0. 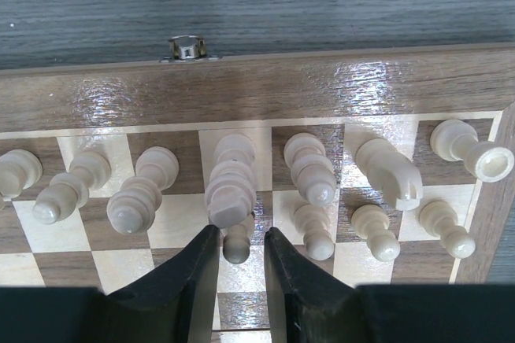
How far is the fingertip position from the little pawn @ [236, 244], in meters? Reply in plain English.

Right now, the little pawn @ [236, 244] is 0.011 m from the gripper tips.

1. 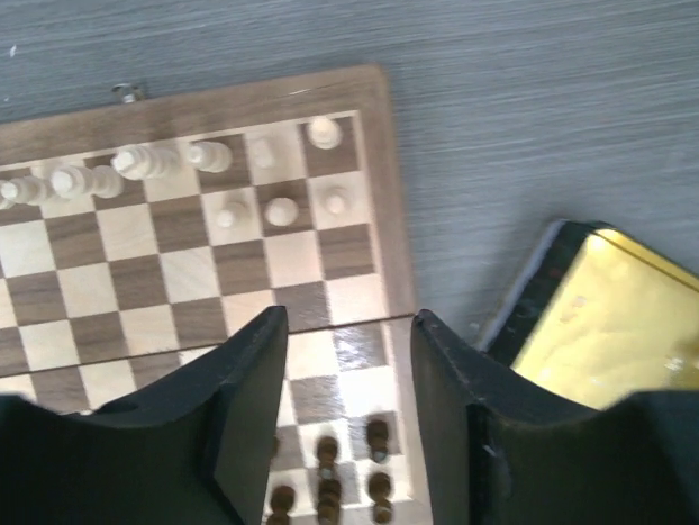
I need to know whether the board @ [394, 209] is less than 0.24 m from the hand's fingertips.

Yes.

